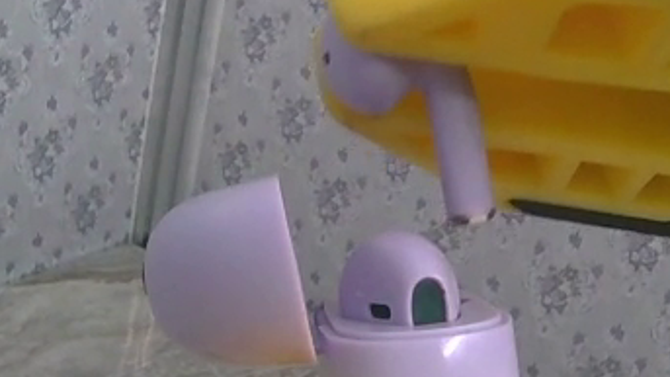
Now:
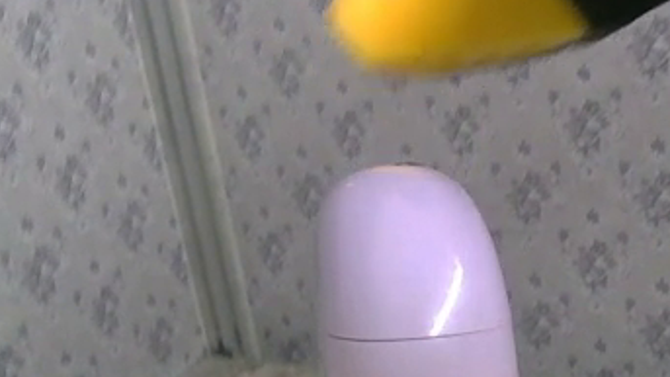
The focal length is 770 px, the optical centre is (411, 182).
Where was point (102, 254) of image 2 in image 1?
[64, 95]
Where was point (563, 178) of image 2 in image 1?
hidden
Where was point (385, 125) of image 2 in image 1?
hidden
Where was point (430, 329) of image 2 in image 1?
moved
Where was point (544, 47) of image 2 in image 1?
moved
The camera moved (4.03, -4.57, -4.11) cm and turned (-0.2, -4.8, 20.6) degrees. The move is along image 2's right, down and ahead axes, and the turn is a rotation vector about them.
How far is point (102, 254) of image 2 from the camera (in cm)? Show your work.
Match in image 1: (64, 95)
Lens distortion: small
Without the rotation = (64, 95) rotated by (0.2, 4.8, -20.6) degrees = (129, 207)
Shift in y = 207 - 254 = -47 px
Pixels from centre = 207 - 182 = 25 px
Depth = (focal length * move down - pixels from centre * move ahead) / shift = (770 * (-4.57) - 25 * (-4.11)) / (-47) = (-3518.9 - (-102.75)) / (-47) = -3416.15 / (-47) = 72.7 cm
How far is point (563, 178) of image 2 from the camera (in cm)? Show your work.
Match in image 1: hidden, so can't triangulate
Estimated depth ≈ 68.3 cm
